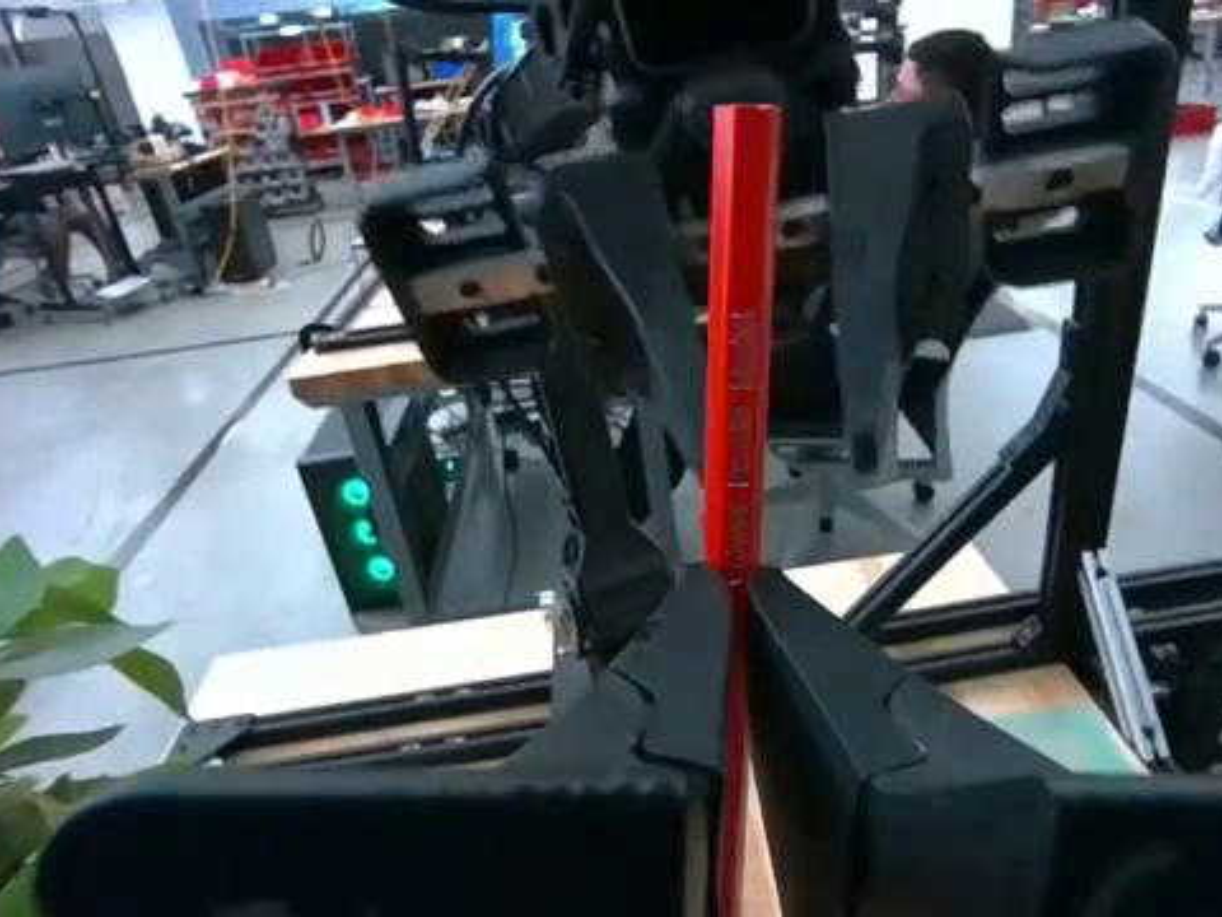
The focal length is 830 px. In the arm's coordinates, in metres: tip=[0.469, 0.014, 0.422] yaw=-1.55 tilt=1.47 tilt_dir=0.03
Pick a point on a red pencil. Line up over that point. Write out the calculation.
Red pencil: pixel (739, 332)
Where the gripper would land: (749, 609)
Offset right in the image: about 0.003 m
Offset up in the image: about 0.004 m
Image right, in the arm's axes = (cos(yaw), sin(yaw)) = (cos(-1.55), sin(-1.55)) = (0.021, -1.000)
Image up, in the arm's axes = (-sin(yaw), cos(yaw)) = (1.000, 0.021)
Move = offset right * image right + offset up * image up = 0.003 * (0.021, -1.000) + 0.004 * (1.000, 0.021) = (0.004, -0.003) m
Goal = tip + move = (0.469, 0.014) + (0.004, -0.003) = (0.473, 0.011) m
Distance to move = sqrt(0.004^2 + (-0.003)^2) = 0.005 m
Lined up before moving (within 0.02 m)? 0.005 < 0.02, so yes
